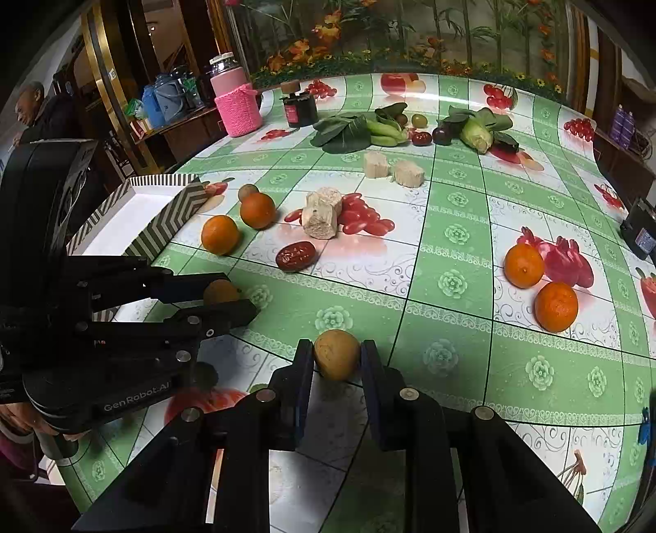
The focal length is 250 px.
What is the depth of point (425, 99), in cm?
37.0
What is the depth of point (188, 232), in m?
0.238
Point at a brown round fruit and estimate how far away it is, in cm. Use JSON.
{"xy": [219, 291], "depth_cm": 15.1}
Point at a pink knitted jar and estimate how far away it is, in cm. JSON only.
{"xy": [238, 106], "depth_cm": 36.9}
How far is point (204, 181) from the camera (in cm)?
31.3
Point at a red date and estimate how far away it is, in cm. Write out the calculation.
Location: (297, 256)
Edge pixels: (278, 265), (314, 247)
Span in the image = √((314 − 278)² + (265 − 247)²) = 40 px
Physical span ≈ 2.8 cm
Depth = focal length × physical span / span in the image = 250 × 2.8 / 40 = 17.5 cm
